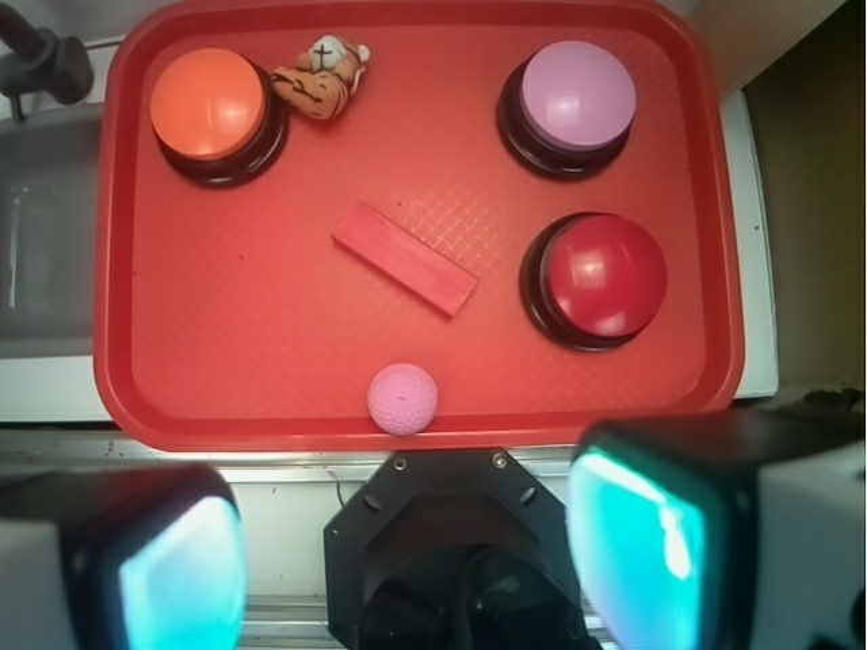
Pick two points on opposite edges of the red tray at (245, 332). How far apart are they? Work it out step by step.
Physical size ≈ 40.8 cm
Edge pixels: (99, 225), (732, 225)
Size in pixels = 732 - 99 = 633 px
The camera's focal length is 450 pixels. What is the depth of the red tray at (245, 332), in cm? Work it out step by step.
Distance = focal length × physical size / size in pixels = 450 × 40.8 / 633 = 29.0 cm
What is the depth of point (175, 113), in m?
0.255
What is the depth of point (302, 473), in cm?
28.1
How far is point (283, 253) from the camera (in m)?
0.286
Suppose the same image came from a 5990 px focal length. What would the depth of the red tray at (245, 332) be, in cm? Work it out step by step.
Distance = focal length × physical size / size in pixels = 5990 × 40.8 / 633 = 386.1 cm
